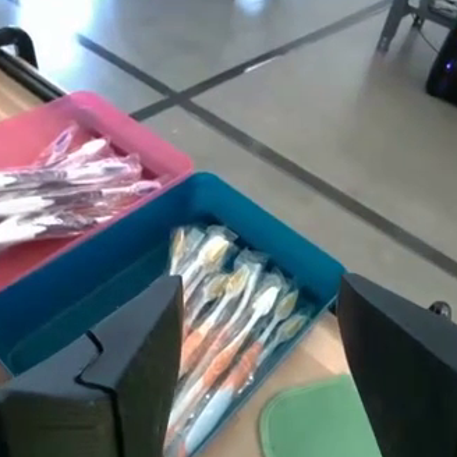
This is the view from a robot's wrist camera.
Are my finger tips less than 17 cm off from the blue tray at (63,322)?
nope
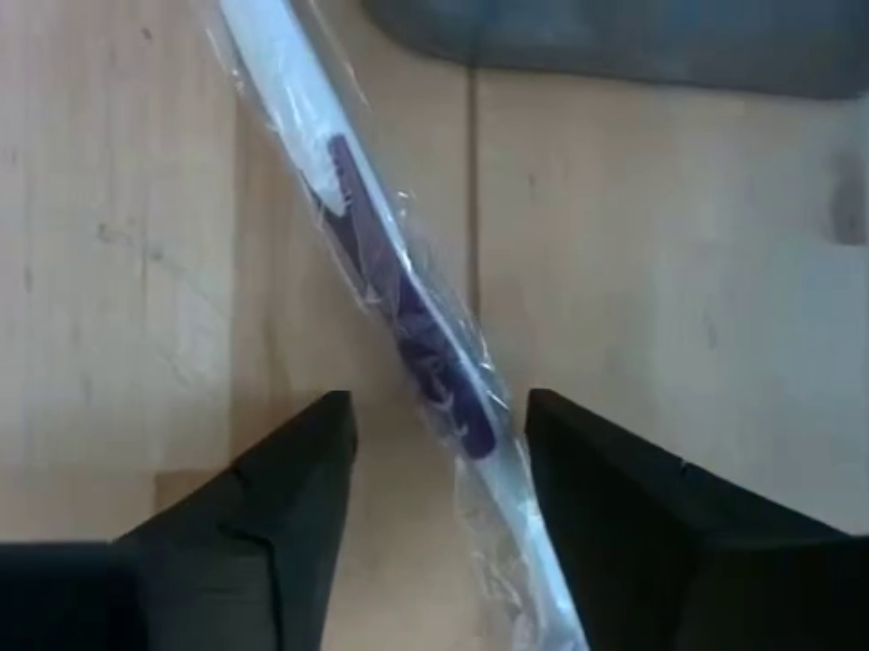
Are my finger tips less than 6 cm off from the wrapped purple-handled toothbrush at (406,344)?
yep
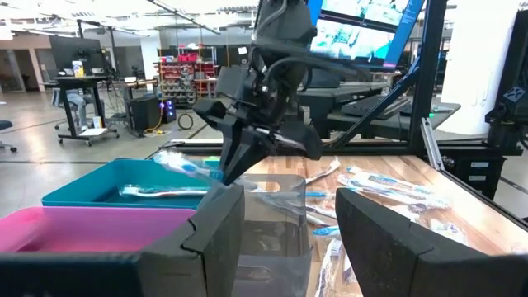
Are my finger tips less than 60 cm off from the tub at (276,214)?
yep
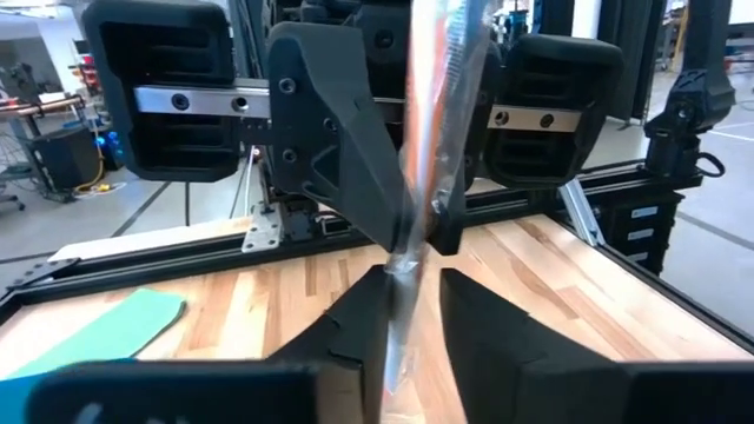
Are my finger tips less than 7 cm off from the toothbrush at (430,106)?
yep
